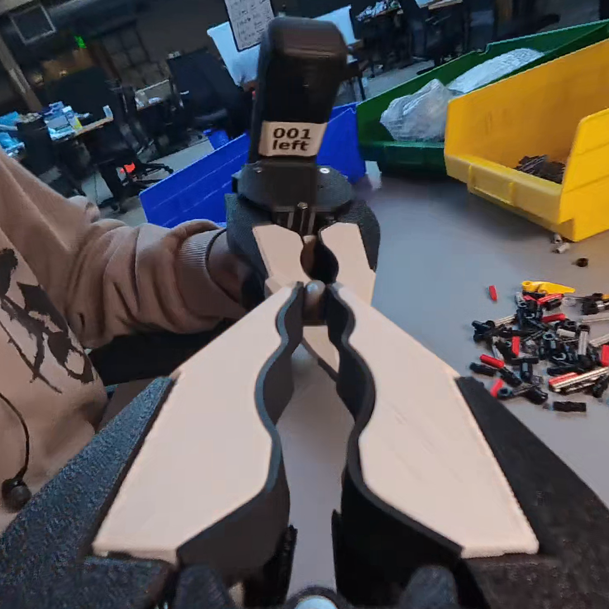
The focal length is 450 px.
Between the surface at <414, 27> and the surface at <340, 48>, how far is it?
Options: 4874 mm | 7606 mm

4874 mm

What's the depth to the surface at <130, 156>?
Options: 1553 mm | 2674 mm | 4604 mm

4604 mm

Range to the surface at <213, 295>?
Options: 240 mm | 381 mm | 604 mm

381 mm

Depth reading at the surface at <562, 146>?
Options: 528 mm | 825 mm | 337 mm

528 mm

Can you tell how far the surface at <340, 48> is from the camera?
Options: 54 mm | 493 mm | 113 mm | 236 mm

236 mm

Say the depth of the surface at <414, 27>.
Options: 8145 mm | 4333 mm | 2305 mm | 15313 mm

4333 mm

